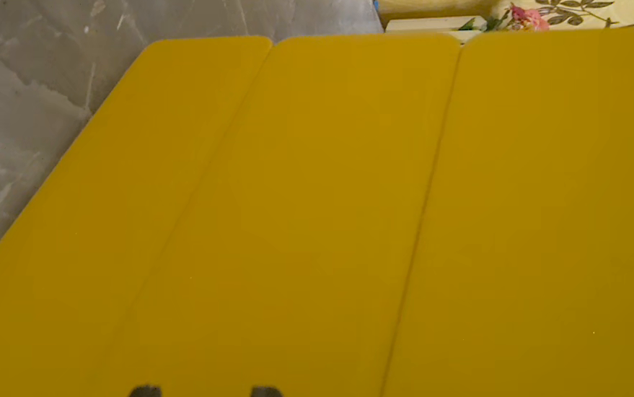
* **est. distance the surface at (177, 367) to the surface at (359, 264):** 57 mm
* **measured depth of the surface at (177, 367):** 132 mm
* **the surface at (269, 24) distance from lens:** 357 mm
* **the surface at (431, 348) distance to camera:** 129 mm
